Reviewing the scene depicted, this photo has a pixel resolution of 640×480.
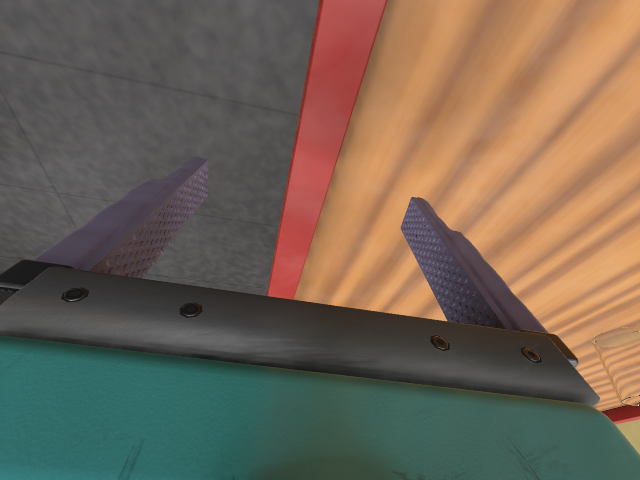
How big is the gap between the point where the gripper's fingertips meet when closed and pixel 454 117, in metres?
0.116

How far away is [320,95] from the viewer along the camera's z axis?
181mm

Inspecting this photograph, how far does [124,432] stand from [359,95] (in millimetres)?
213

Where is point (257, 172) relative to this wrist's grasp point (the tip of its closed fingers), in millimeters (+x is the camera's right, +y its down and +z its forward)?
(-253, -251, 1114)

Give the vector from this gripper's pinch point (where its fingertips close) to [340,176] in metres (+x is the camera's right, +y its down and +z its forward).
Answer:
(0.023, -0.024, 0.056)

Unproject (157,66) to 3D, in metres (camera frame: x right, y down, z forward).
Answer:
(-0.512, -0.547, 1.005)

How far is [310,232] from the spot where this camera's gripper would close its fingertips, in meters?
0.068

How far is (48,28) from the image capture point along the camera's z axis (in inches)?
36.52

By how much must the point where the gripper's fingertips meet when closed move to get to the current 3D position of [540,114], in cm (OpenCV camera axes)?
(15.8, -5.8, 1.3)

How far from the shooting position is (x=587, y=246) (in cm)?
32.8

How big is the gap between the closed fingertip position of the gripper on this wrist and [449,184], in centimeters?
13.2

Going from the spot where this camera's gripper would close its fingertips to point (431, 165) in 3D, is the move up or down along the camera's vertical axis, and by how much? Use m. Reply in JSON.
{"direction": "up", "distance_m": 0.031}

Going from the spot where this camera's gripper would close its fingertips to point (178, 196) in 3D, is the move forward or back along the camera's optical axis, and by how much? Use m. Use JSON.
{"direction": "back", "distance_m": 0.055}

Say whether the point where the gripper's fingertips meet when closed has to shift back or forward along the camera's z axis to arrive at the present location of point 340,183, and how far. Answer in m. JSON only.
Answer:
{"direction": "forward", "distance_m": 0.062}

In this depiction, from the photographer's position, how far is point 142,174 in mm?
1335

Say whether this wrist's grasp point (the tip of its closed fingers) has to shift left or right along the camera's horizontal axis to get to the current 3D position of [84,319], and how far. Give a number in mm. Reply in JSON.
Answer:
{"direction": "left", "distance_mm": 40}

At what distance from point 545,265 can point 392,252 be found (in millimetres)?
175

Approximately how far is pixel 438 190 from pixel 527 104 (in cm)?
8.5

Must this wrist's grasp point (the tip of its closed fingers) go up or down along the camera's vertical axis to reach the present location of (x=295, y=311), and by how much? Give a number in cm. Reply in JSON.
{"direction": "down", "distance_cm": 4.6}

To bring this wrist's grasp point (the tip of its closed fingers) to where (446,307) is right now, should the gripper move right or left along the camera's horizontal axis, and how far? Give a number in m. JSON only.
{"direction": "right", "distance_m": 0.063}
